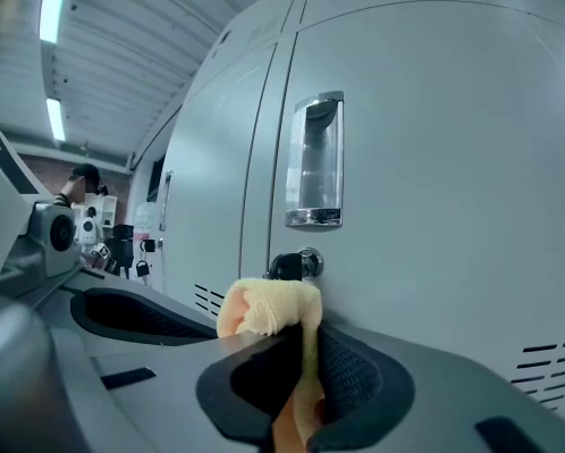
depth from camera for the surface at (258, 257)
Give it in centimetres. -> The z-distance from the camera to the surface at (258, 257) is 13.6 cm.
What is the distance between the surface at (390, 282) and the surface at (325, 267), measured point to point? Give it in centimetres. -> Going straight from the surface at (390, 282) to the surface at (325, 267) covers 4.0 cm.
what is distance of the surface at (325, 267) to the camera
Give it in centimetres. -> The range from the camera to the surface at (325, 267) is 10.2 cm.
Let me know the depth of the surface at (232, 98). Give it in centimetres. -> By my estimate, the surface at (232, 98) is 19.9 cm from the camera.
